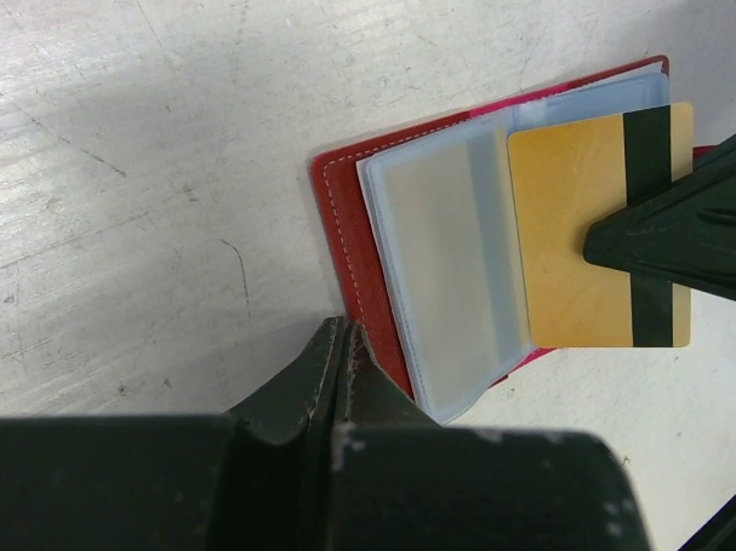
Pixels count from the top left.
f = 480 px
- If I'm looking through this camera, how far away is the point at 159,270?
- It's about 12.6 cm away.
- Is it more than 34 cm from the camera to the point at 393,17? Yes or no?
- No.
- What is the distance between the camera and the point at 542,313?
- Looks like 18.1 cm.
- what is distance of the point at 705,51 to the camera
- Approximately 20.8 cm.
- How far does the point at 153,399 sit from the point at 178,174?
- I'd say 6.3 cm.
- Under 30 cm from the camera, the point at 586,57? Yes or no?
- Yes.
